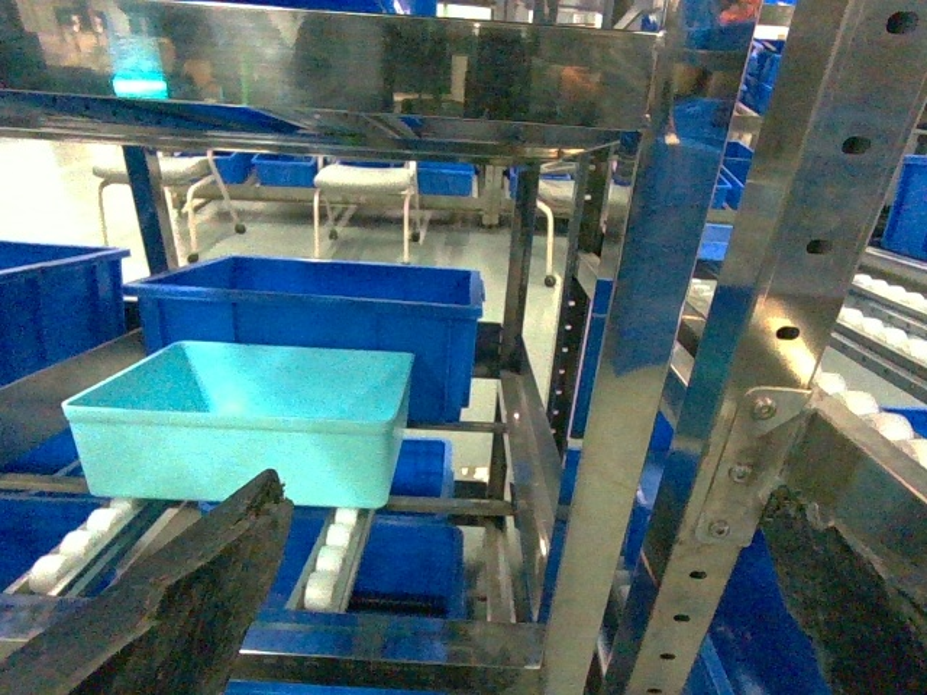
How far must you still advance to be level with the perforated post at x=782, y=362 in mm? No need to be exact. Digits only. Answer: 208
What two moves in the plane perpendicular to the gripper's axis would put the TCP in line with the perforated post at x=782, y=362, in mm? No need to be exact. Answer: right by 161; down by 95
